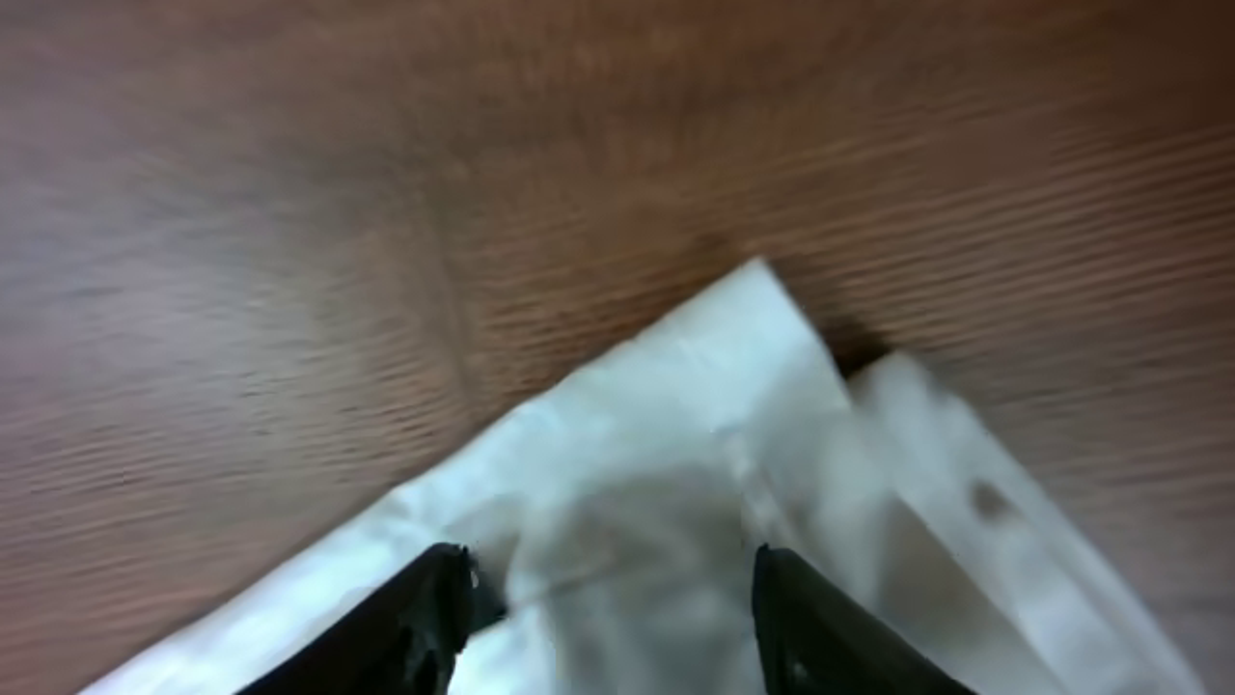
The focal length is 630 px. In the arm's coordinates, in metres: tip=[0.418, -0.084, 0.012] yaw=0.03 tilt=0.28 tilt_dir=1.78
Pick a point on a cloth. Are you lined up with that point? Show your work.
Cloth: at (705, 450)
Where the gripper would land: (617, 518)
Offset right in the image ~ 0.015 m
Offset up in the image ~ 0.014 m
Image right, in the arm's axes = (cos(yaw), sin(yaw)) = (cos(0.03), sin(0.03)) = (1.000, 0.030)
Image up, in the arm's axes = (-sin(yaw), cos(yaw)) = (-0.030, 1.000)
Move = offset right * image right + offset up * image up = 0.015 * (1.000, 0.030) + 0.014 * (-0.030, 1.000) = (0.015, 0.014) m
Goal = tip + move = (0.418, -0.084) + (0.015, 0.014) = (0.433, -0.070) m
Length of the move = sqrt(0.015**2 + 0.014**2) = 0.021 m
Lined up (within 0.02 m)? 0.021 >= 0.02, so no
